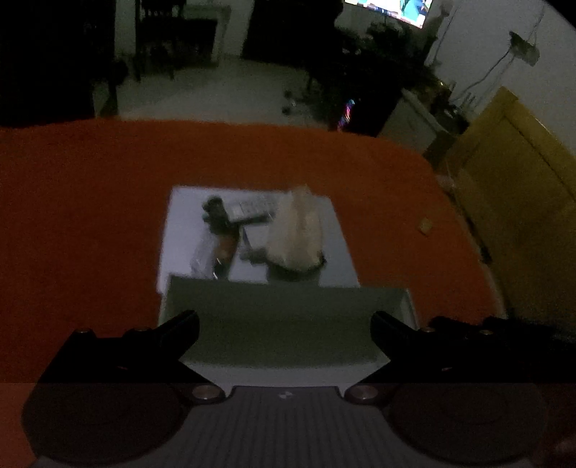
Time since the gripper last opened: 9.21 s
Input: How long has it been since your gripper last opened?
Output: It has been 9.21 s since my gripper last opened.
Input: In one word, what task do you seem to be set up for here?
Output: Sorting
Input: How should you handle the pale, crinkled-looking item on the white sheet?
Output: Grip it gently so that you don't crush or tear it.
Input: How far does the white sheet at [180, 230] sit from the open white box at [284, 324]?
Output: about 10.5 inches
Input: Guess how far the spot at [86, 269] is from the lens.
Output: about 16.5 inches
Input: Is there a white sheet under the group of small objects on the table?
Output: Yes, there is.
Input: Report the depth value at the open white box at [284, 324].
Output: about 18.1 inches
